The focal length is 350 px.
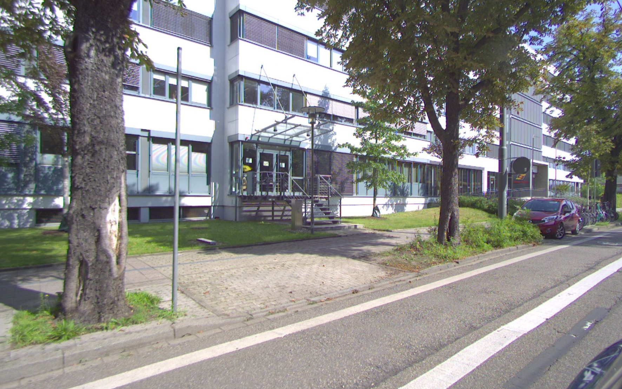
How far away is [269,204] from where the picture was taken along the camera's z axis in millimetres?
18034

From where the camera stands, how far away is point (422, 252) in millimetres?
8710

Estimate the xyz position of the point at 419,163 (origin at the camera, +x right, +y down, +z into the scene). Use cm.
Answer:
(839, -230, 2682)

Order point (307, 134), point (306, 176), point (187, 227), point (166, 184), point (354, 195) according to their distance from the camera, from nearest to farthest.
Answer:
point (187, 227) < point (166, 184) < point (307, 134) < point (306, 176) < point (354, 195)

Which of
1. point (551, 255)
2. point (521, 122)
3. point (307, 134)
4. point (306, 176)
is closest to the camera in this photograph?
point (551, 255)

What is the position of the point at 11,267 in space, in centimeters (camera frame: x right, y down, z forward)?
(-578, 135, 679)

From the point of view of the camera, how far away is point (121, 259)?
24.9 ft

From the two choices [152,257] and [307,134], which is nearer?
[152,257]

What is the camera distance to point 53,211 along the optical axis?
27704mm

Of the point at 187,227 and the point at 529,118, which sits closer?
the point at 187,227

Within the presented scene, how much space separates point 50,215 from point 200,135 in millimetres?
18574

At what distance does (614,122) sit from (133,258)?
2827 centimetres

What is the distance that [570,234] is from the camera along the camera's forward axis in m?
13.8

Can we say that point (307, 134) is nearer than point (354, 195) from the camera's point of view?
Yes

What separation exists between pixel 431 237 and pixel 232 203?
10.5 meters

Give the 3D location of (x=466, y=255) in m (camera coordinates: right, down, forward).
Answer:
(3.84, 1.45, 8.55)

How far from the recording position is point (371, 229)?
46.8 ft

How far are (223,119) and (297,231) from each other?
27.9ft

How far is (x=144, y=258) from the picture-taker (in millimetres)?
7923

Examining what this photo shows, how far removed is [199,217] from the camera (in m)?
17.5

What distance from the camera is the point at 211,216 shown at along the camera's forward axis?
17.9m

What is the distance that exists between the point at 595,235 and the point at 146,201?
18703 mm

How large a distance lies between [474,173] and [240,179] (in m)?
27.7
